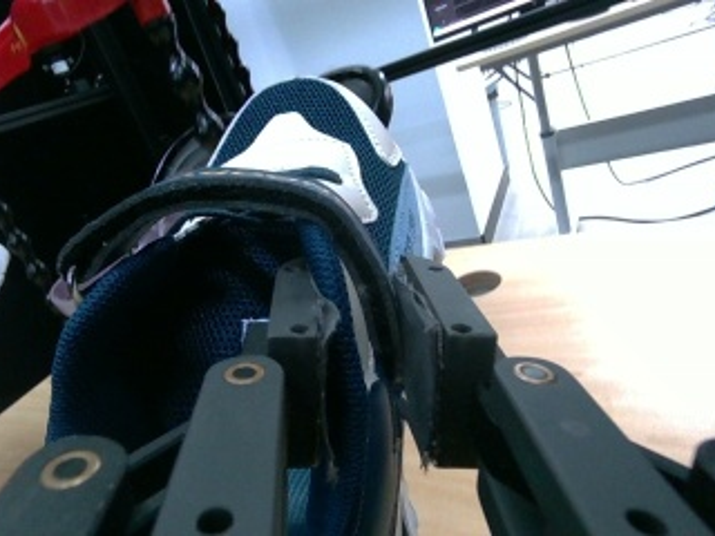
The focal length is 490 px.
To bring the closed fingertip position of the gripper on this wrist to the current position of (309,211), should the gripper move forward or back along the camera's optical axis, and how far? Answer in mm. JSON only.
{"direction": "back", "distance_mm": 20}

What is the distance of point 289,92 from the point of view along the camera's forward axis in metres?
0.176

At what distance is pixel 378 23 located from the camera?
1629 millimetres

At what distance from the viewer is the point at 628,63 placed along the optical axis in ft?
6.135

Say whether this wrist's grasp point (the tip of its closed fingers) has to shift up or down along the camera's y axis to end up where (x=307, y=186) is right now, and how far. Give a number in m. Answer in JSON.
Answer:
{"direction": "up", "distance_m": 0.022}

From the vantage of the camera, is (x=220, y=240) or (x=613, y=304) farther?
(x=613, y=304)

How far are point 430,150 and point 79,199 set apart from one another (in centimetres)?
117.0

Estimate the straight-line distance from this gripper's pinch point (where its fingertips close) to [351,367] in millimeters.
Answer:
23

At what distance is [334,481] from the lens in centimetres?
9.0

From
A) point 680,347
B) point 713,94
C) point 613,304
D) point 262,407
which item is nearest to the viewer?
point 262,407

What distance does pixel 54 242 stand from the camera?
4.131 ft

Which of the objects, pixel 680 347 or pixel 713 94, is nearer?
pixel 680 347

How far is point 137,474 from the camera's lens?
61mm

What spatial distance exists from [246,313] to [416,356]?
0.056 meters

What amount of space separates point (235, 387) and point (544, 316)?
0.382 m

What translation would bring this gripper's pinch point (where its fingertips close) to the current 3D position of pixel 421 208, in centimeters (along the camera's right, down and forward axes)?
(2.2, -2.6, 5.3)

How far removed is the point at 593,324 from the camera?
0.381 meters

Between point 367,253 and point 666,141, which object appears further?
point 666,141

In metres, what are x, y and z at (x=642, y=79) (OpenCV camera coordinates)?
(1.047, -0.698, 1.872)

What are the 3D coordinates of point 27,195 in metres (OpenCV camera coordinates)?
(-0.870, -0.192, 1.208)

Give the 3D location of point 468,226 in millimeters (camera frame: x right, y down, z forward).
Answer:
(414, -157, 1882)

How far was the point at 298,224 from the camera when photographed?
4.29 inches

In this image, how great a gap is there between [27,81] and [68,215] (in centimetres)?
37.7

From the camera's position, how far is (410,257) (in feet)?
0.368

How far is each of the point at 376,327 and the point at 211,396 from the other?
4.0 cm

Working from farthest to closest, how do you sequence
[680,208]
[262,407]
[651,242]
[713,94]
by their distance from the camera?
1. [680,208]
2. [713,94]
3. [651,242]
4. [262,407]

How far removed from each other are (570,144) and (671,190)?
0.500 meters
